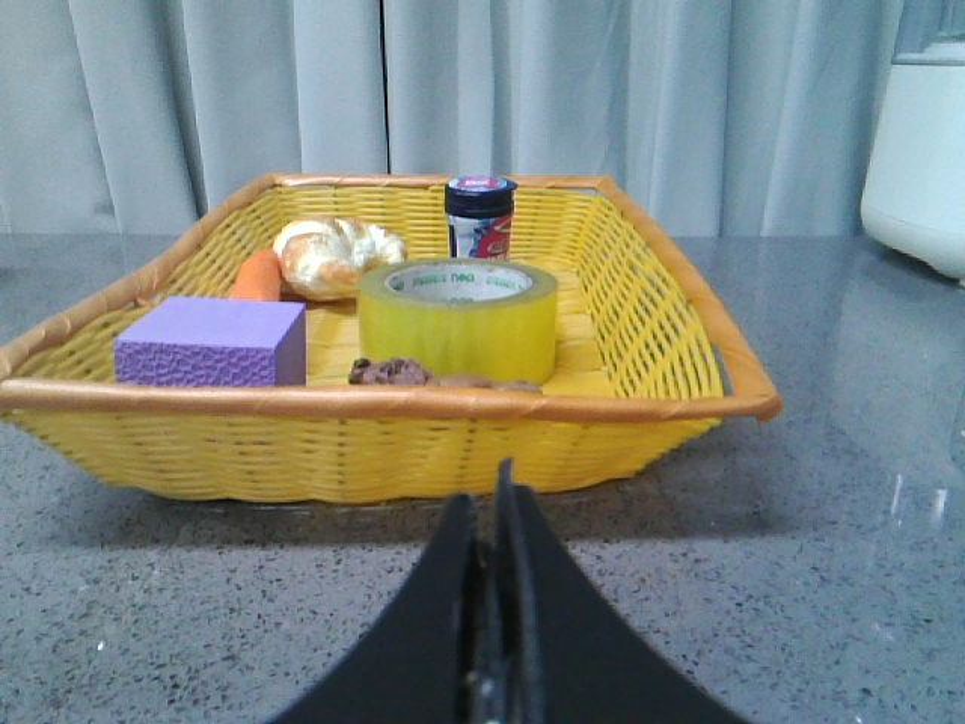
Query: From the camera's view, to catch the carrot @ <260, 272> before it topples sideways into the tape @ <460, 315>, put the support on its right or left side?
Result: right
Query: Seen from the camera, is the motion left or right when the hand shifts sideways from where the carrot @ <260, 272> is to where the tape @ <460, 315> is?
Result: right
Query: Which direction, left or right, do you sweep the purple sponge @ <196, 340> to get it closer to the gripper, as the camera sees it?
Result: right
